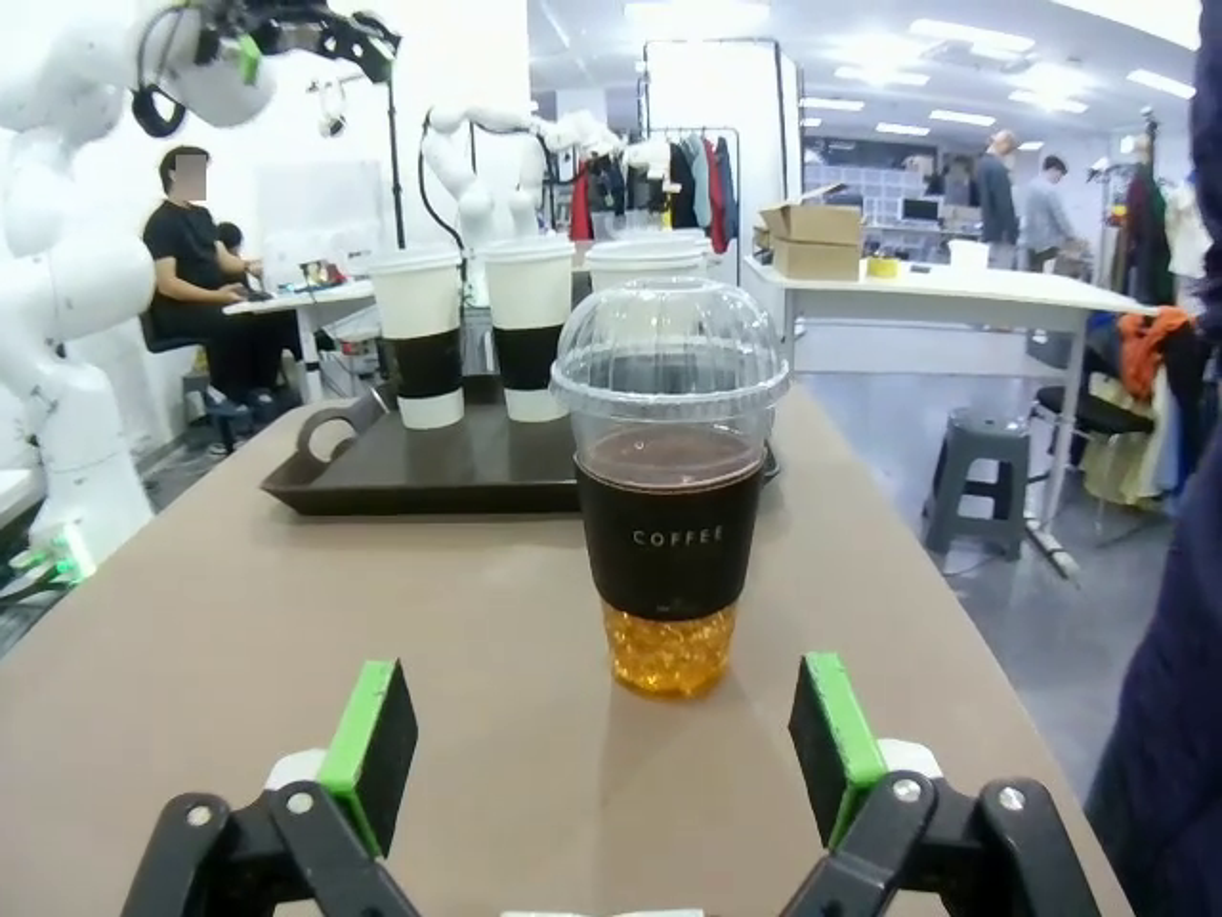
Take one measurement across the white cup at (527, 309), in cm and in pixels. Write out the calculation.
Real size ≈ 17.1 cm
Edge pixels: (527, 237), (527, 421)
Apparent size = 421 - 237 = 184 px
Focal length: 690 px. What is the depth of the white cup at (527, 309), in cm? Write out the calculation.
Depth = focal length × real size / apparent size = 690 × 17.1 / 184 = 64.1 cm
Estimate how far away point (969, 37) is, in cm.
444.6
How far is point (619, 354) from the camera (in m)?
0.239
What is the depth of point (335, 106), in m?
2.206
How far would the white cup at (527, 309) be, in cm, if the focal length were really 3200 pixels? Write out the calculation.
Depth = focal length × real size / apparent size = 3200 × 17.1 / 184 = 297.4 cm
